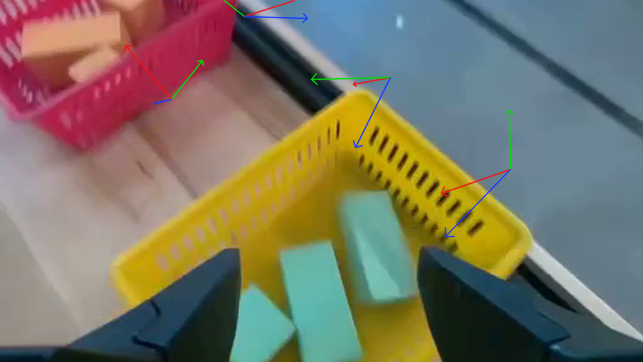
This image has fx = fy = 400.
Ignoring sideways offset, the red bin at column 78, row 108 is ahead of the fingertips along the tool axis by 13.7 centimetres.
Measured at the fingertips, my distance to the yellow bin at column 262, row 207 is 11.7 centimetres.
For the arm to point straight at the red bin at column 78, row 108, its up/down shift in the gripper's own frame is 2.2 centimetres up.
